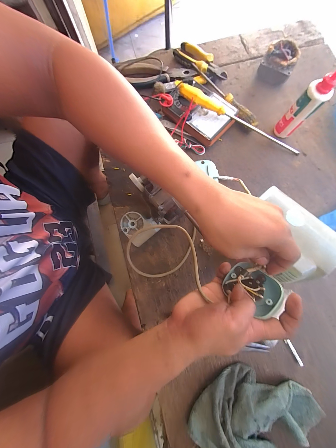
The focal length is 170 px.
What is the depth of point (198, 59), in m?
0.409
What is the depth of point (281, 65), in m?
0.374
